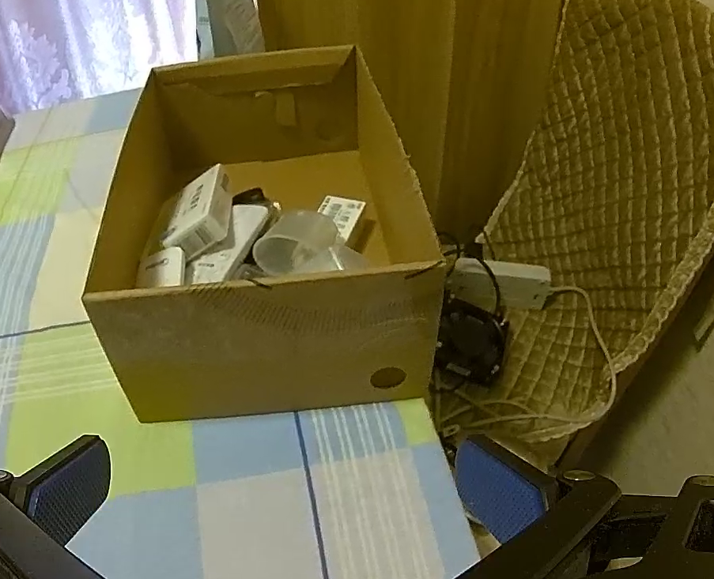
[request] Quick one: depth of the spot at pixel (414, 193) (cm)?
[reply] 38.3
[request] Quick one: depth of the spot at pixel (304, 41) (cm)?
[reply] 80.9
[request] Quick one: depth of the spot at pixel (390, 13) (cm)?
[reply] 81.0
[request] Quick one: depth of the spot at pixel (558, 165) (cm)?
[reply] 86.0
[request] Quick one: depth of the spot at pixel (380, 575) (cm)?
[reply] 32.6
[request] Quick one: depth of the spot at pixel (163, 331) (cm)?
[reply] 33.3
